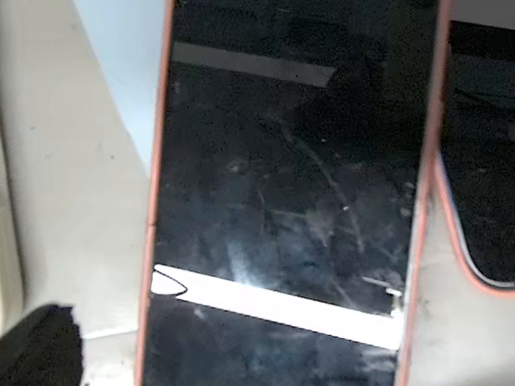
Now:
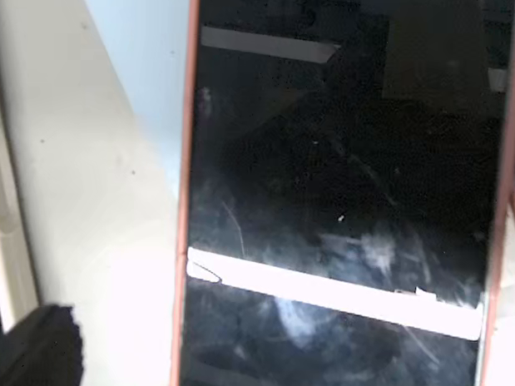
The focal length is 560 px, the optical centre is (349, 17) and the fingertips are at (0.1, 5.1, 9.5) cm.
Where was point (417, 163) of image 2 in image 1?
[354, 149]
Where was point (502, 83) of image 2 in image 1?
[427, 81]
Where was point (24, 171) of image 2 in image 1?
[14, 155]
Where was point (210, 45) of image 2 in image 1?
[209, 64]
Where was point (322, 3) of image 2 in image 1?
[308, 24]
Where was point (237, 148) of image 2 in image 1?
[203, 134]
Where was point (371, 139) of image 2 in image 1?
[317, 129]
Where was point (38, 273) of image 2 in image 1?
[22, 245]
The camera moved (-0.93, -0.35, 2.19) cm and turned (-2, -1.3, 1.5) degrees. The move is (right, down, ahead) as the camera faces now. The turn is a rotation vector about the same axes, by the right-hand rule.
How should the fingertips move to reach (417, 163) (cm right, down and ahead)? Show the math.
Match in image 1: (354, 149)
Lens distortion: small
Without the rotation = (354, 149) rotated by (2, 1.3, -1.5) degrees = (370, 128)
Shift in x = 370 - 417 = -47 px
Pixels from centre = 370 - 349 = 21 px
Depth = (focal length * move right - pixels from centre * move ahead) / shift = (560 * (-0.93) - 21 * 2.19) / (-47) = (-520.8 - 45.99) / (-47) = -566.79 / (-47) = 12.1 cm
Right of the camera ≈ 1.5 cm
Down from the camera ≈ 3.0 cm
From the fingertips = (right, down, depth) - fingertips = (1.5, 3.0, 12.1) - (0.1, 5.1, 9.5) = (1.4, -2.1, 2.6) cm
Would the fingertips close on that exact spot? no
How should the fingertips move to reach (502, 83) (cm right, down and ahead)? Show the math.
Match in image 1: (427, 81)
Lens distortion: small
Without the rotation = (427, 81) rotated by (2, 1.3, -1.5) degrees = (441, 59)
Shift in x = 441 - 502 = -61 px
Pixels from centre = 441 - 349 = 92 px
Depth = (focal length * move right - pixels from centre * move ahead) / shift = (560 * (-0.93) - 92 * 2.19) / (-61) = (-520.8 - 201.48) / (-61) = -722.28 / (-61) = 11.8 cm
Right of the camera = (x - centre x) * depth / focal length = (502 - 349) * 11.8 / 560 = 3.2 cm
Down from the camera = (y - centre y) * depth / focal length = (83 - 17) * 11.8 / 560 = 1.4 cm
From the fingertips = (right, down, depth) - fingertips = (3.2, 1.4, 11.8) - (0.1, 5.1, 9.5) = (3.1, -3.7, 2.3) cm
Would the fingertips close on that exact spot? no
